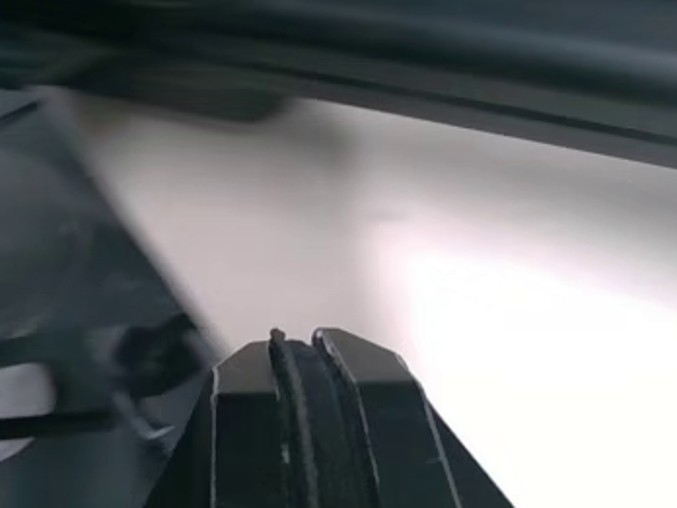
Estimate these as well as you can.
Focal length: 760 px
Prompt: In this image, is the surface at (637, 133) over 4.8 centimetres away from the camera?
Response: Yes.

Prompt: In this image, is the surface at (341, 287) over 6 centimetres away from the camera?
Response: Yes.

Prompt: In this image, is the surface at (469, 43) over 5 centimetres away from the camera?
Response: Yes.

